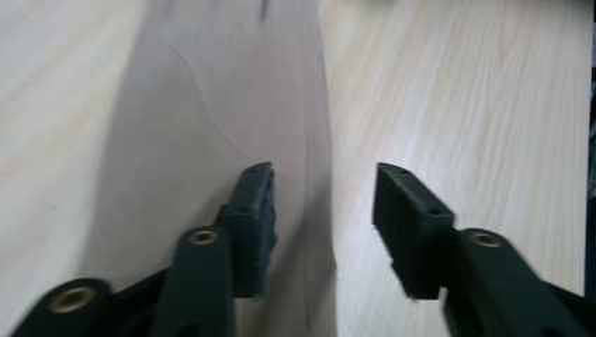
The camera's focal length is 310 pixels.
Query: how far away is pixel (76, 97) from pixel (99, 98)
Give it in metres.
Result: Best guess: 0.010 m.
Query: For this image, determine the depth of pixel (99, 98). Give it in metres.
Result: The depth is 0.145 m.
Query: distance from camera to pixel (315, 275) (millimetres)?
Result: Somewhere near 136 mm.
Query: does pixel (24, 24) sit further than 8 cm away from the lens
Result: yep
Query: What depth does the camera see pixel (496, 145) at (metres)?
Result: Looks like 0.179 m.
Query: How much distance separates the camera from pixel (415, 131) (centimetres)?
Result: Approximately 17.2 cm.
